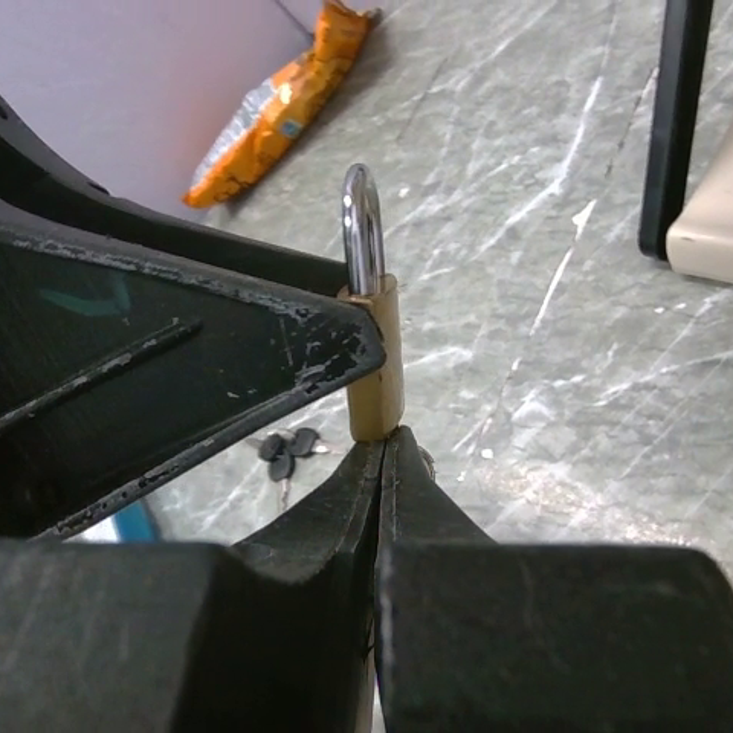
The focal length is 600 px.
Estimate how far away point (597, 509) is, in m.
0.29
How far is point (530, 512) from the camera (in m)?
0.31
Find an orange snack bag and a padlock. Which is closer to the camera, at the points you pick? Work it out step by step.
Orange snack bag: at (278, 107), depth: about 61.1 cm
Padlock: at (376, 397), depth: about 12.8 cm
Comparison: 12.8 < 61.1
Answer: padlock
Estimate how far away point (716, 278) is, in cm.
29.8
